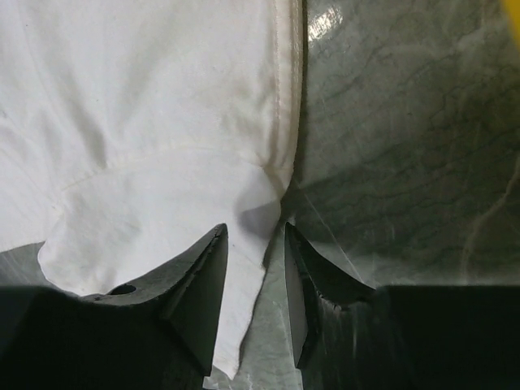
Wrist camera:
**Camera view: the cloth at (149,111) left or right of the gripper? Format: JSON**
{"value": "left"}

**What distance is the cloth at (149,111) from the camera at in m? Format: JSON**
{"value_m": 0.160}

